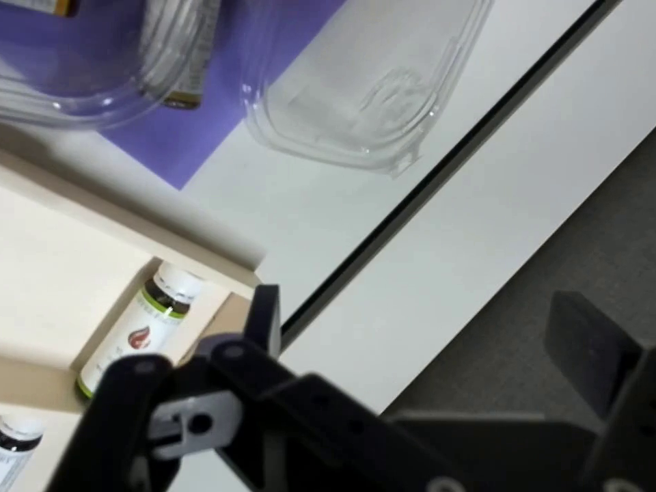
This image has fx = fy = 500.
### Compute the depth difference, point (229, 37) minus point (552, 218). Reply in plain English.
Roughly -0.223 m.

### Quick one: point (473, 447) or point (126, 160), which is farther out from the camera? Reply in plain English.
Point (126, 160), it's more distant.

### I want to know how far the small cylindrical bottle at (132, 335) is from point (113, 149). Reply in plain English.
I get 0.082 m.

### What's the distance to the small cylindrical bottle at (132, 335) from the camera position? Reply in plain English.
Close to 0.223 m.

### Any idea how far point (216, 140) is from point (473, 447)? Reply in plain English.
Looks like 0.174 m.

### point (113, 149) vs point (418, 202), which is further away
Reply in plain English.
Point (418, 202) lies farther out.

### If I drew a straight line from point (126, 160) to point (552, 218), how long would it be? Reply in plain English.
About 0.351 m, straight-line.

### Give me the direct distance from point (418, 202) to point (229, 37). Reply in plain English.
Just about 0.165 m.

